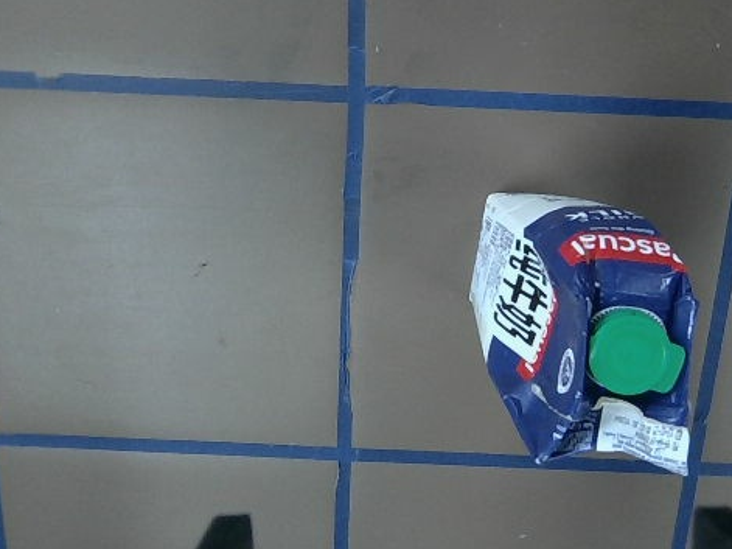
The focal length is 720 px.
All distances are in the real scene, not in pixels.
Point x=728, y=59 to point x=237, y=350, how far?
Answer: I get 350 mm.
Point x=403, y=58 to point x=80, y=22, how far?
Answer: I get 188 mm.
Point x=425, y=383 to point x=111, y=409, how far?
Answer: I get 211 mm.
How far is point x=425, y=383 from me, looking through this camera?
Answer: Roughly 477 mm from the viewpoint.
